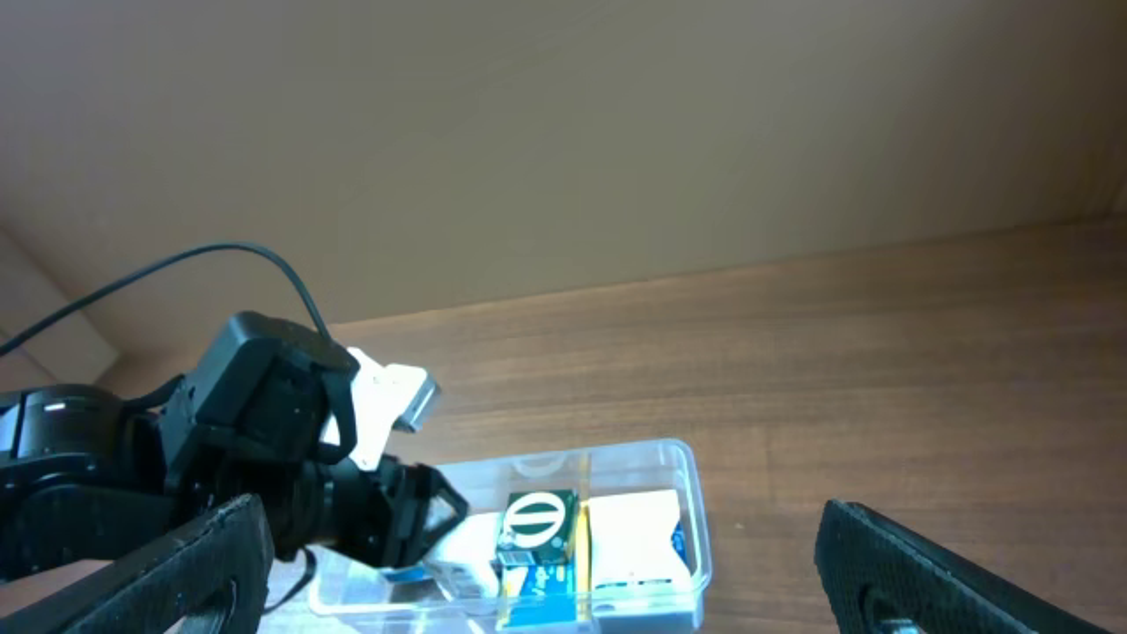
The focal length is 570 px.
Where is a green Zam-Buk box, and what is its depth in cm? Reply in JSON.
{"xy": [537, 522], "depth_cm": 49.4}
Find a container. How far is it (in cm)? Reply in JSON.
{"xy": [374, 604], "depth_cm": 50.4}
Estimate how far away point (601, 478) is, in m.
0.524
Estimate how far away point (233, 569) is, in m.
0.081
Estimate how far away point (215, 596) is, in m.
0.078
